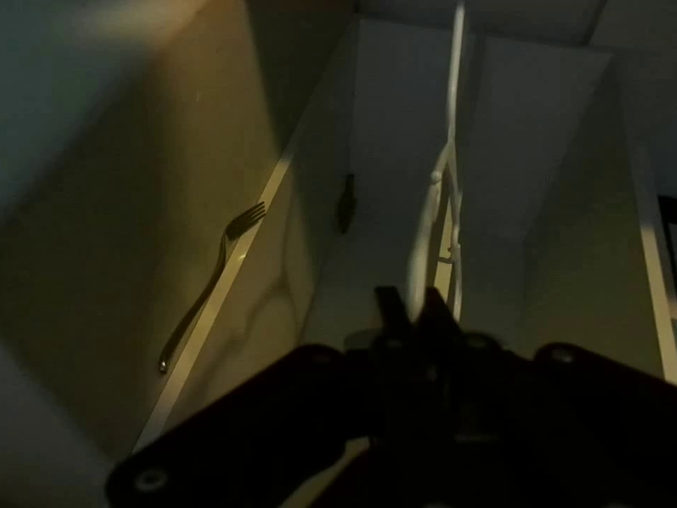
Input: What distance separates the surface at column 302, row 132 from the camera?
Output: 60 cm
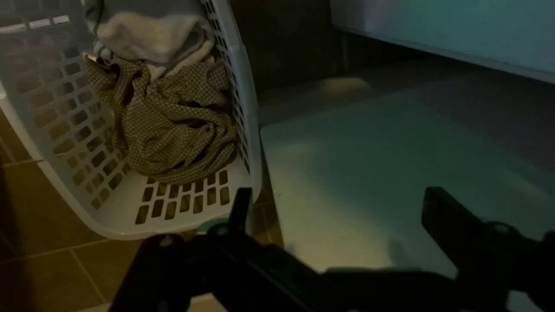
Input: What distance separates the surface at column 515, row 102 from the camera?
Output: 49 cm
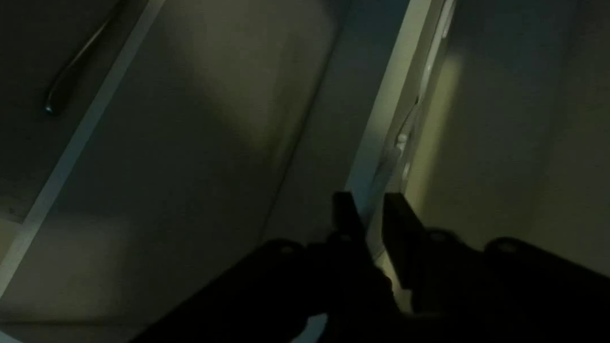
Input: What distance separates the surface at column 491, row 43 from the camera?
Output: 72 cm
